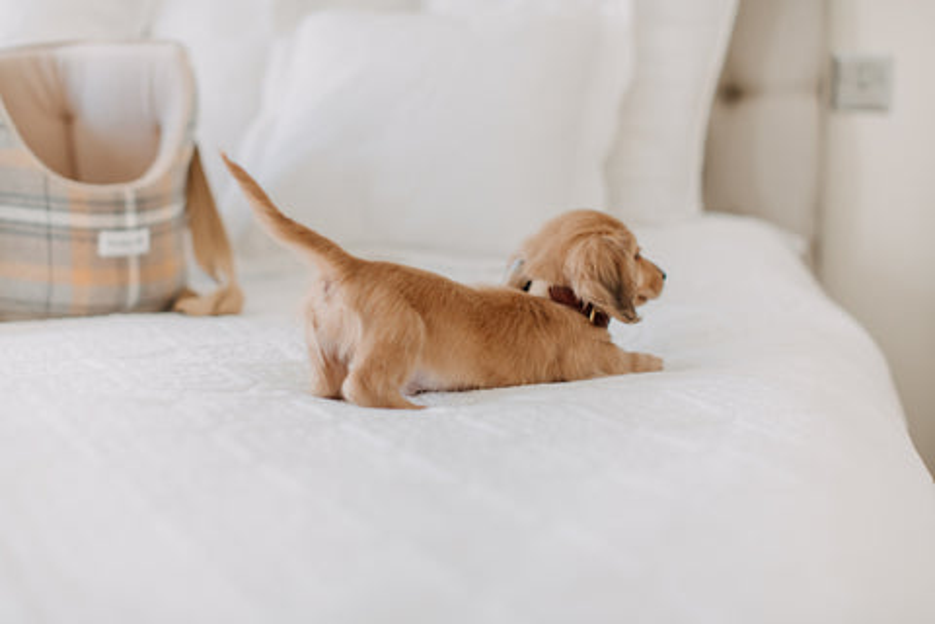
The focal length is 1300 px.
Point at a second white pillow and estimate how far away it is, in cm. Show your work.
Position in the image: (439, 125)
Opposite edges: (240, 153), (618, 102)
Size in the image = sqrt((618 - 240)^2 + (153 - 102)^2) = 381 px
Actual size: about 46.8 cm
Depth = focal length * actual size / size in the image = 1300 * 46.8 / 381 = 159.7 cm
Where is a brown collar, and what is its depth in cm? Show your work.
Position in the image: (579, 305)
Opposite edges: (550, 287), (608, 324)
Size in the image = sqrt((608 - 550)^2 + (324 - 287)^2) = 69 px
Actual size: about 6.1 cm
Depth = focal length * actual size / size in the image = 1300 * 6.1 / 69 = 114.9 cm
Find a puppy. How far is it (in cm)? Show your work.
Position in the image: (431, 328)
Opposite edges: (228, 168), (657, 367)
Size in the image = sqrt((657 - 228)^2 + (367 - 168)^2) = 473 px
Actual size: about 38.9 cm
Depth = focal length * actual size / size in the image = 1300 * 38.9 / 473 = 106.9 cm
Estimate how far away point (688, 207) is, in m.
1.817
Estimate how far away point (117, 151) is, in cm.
147.4
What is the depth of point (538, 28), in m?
1.633
